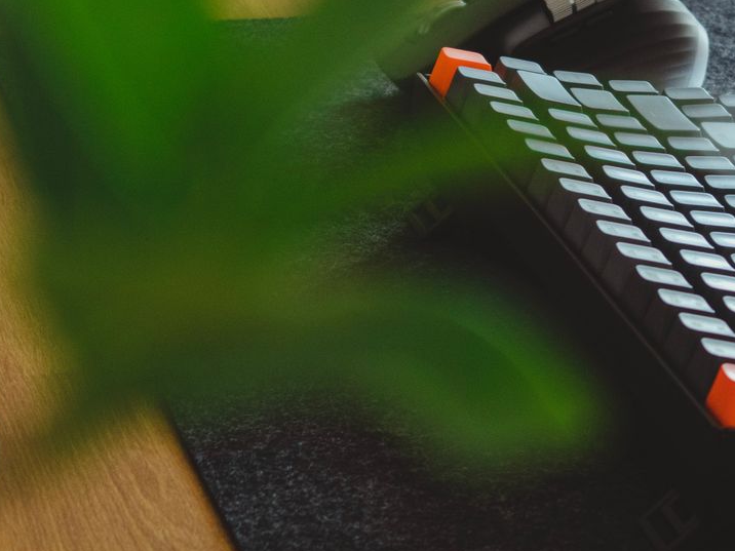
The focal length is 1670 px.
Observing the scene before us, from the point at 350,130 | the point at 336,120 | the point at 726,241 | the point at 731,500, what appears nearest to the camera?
the point at 336,120

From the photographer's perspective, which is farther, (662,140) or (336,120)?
(662,140)

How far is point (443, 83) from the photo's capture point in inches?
25.9

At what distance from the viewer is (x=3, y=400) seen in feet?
1.65

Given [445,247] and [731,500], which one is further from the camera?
[445,247]

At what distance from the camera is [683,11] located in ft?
2.56

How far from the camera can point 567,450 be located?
20.1 inches

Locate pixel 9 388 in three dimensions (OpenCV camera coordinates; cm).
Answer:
(-7, 2, 37)

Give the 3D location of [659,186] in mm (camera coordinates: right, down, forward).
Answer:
(103, -32, 589)

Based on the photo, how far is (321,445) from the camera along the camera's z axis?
0.53 metres

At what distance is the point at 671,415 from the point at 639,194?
12 centimetres

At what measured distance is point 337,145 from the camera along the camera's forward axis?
0.68ft

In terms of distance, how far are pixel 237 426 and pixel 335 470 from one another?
0.13 feet

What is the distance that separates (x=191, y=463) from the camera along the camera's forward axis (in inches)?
20.7

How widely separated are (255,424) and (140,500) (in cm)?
5

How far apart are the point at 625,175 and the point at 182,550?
205mm

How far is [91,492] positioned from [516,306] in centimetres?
15

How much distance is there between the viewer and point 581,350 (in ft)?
1.73

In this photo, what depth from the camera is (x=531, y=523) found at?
1.60 ft

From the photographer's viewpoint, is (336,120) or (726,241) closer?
(336,120)

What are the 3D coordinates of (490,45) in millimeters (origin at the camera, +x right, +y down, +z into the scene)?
(53, -100, 728)

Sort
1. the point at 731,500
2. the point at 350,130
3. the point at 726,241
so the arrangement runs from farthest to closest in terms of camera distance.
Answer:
the point at 726,241 → the point at 731,500 → the point at 350,130

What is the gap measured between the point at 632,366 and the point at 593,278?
0.14 ft
